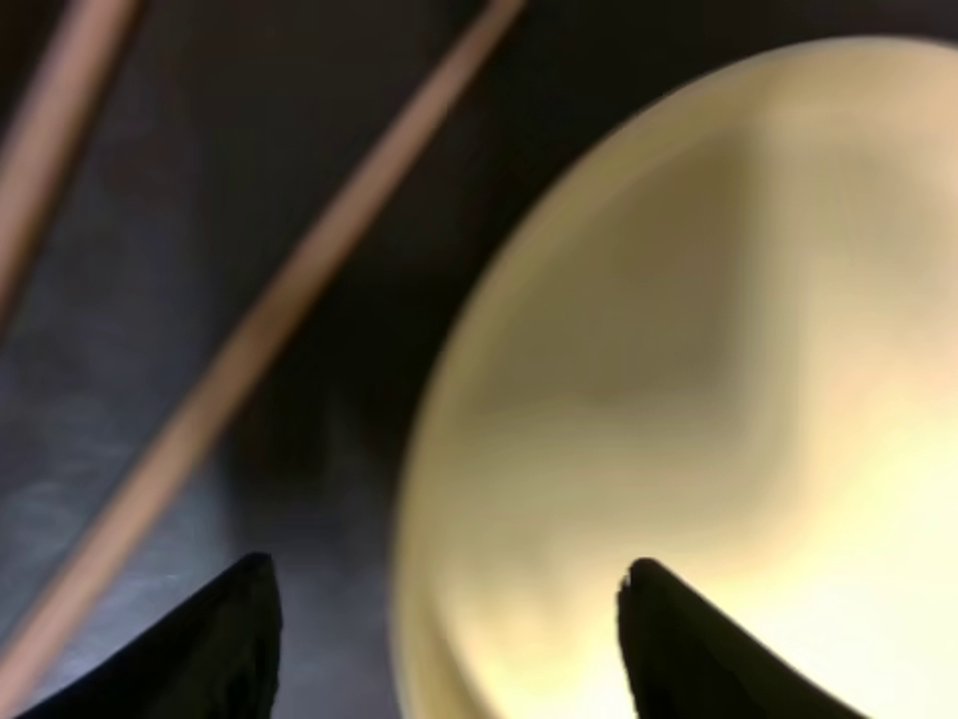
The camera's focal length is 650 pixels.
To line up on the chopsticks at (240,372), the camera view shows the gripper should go up.
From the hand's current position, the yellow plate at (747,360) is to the right.
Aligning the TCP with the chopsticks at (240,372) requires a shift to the left.
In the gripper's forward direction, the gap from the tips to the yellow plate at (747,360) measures fifty millimetres.
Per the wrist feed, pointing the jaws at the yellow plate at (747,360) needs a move up.
